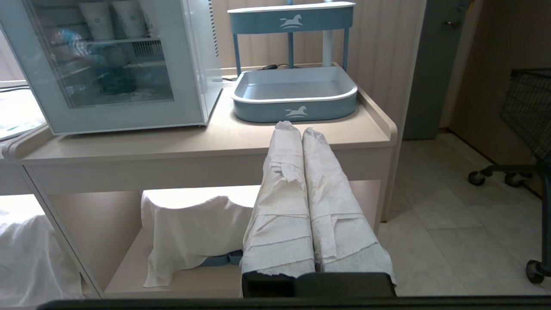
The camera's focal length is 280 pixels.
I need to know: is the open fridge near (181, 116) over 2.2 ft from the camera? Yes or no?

open fridge not found

